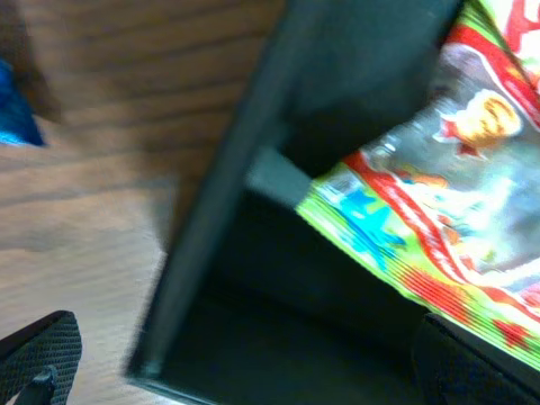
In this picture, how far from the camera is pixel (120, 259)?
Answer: about 15.7 cm
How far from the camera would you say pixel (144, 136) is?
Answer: about 14.6 cm
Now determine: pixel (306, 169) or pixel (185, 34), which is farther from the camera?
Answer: pixel (306, 169)
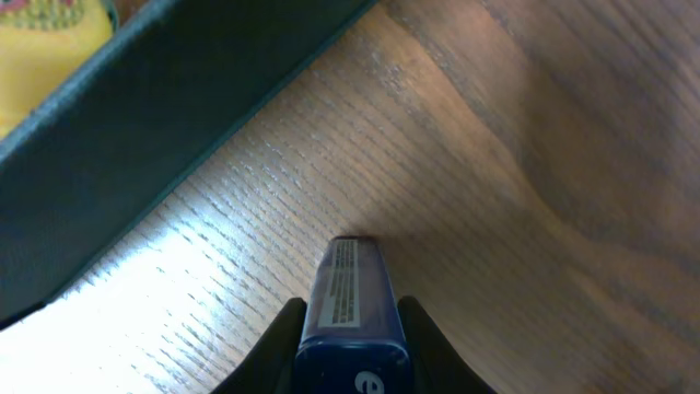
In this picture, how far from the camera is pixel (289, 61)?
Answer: about 11.6 cm
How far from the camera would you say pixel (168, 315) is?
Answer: about 13.8 cm
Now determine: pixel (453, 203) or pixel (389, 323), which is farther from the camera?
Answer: pixel (453, 203)
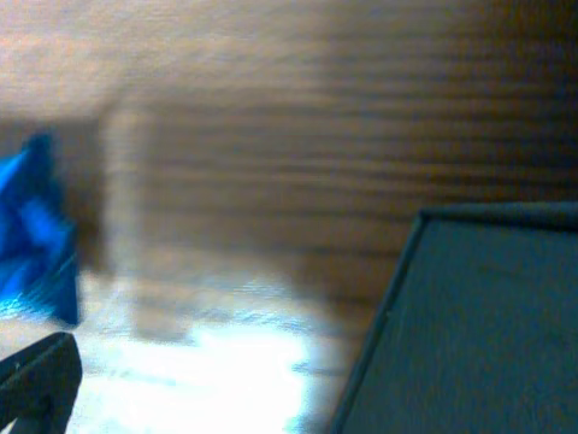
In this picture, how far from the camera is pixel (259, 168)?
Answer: about 12.8 cm
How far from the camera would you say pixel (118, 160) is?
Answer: about 12.6 cm
